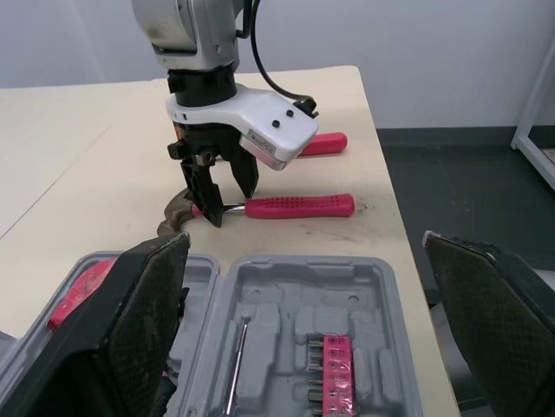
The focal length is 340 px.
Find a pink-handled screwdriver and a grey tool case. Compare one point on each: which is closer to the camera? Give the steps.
Pink-handled screwdriver: at (340, 204), depth ≈ 31.3 cm
Grey tool case: at (293, 300), depth ≈ 24.0 cm
Depths: 24.0 < 31.3
Closer to the camera: grey tool case
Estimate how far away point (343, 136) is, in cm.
39.2
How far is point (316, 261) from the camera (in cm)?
25.1
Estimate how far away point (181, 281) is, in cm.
9.3
